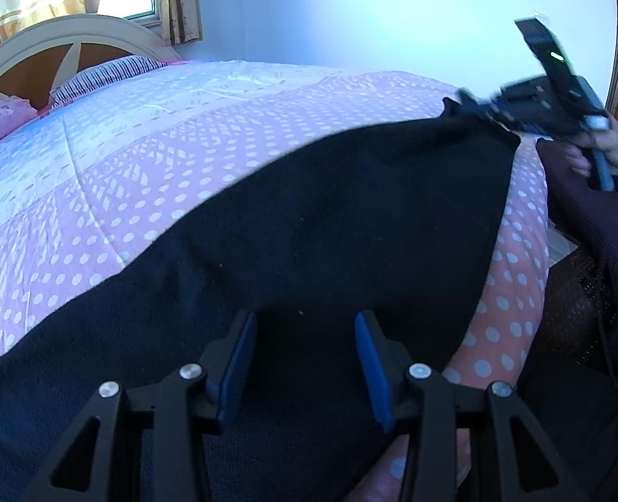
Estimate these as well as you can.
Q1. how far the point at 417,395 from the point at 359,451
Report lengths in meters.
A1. 0.040 m

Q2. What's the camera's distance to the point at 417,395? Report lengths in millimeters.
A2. 67 mm

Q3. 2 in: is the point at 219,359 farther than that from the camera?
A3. yes

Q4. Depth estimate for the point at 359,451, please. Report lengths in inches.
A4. 3.4 in

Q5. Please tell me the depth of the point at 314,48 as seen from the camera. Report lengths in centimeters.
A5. 143.5 cm

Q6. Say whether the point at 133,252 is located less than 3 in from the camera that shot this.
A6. no

